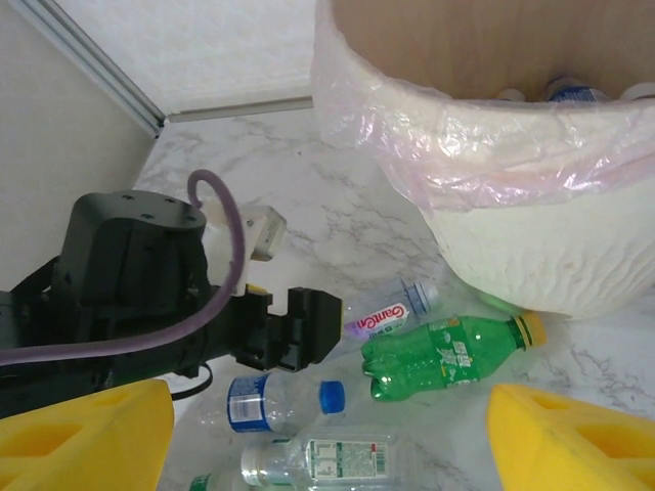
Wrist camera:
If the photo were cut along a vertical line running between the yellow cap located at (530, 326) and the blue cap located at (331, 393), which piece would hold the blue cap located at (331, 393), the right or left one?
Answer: left
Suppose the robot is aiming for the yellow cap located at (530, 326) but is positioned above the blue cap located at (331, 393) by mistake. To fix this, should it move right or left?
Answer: right
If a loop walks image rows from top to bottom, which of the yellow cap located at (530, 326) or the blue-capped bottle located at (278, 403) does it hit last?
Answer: the blue-capped bottle
